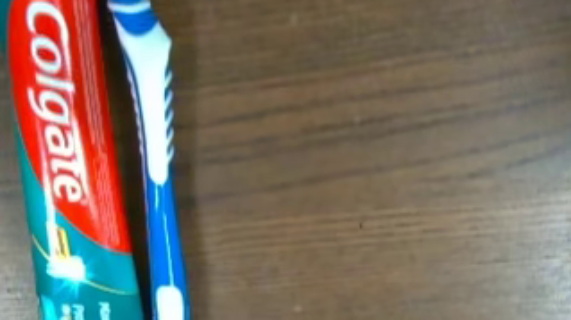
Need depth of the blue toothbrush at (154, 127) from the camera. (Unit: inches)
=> Approximately 5.5 in.
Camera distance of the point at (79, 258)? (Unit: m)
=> The depth is 0.146 m.
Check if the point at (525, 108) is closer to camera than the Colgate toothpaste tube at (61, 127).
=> No.
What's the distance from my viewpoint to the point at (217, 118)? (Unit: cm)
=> It's 15.1 cm away.
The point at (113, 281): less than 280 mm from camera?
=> Yes.
